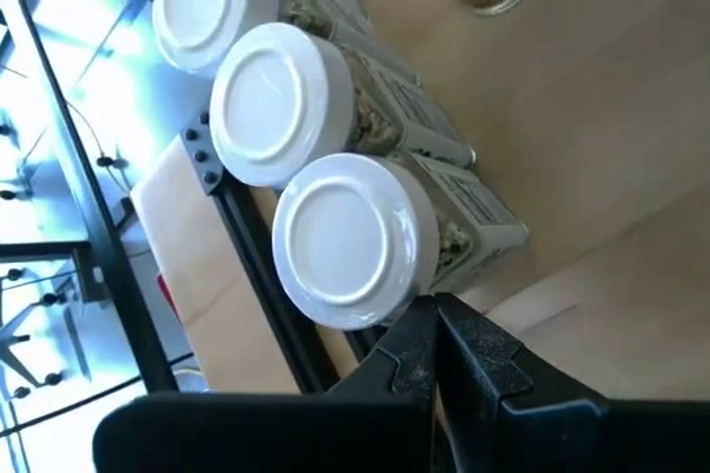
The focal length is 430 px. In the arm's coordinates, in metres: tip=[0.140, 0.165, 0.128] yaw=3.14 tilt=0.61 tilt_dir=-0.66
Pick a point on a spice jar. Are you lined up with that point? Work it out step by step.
Spice jar: pixel (197, 26)
Spot straight below the gripper: (515, 284)
Offset right in the picture ≈ -0.070 m
Offset up in the picture ≈ 0.086 m
Picture right, in the arm's axes = (cos(yaw), sin(yaw)) = (cos(3.14), sin(3.14)) = (-1.000, 0.002)
Picture up, in the arm's axes = (-sin(yaw), cos(yaw)) = (-0.002, -1.000)
Move = offset right × picture right + offset up × picture up = -0.070 × (-1.000, 0.002) + 0.086 × (-0.002, -1.000) = (0.070, -0.086) m
Target = tip + move = (0.140, 0.165) + (0.070, -0.086) = (0.210, 0.079) m
Length of the move = √(0.070² + (-0.086)²) = 0.111 m
Lined up (within 0.02 m)? 0.111 ≥ 0.02, so no
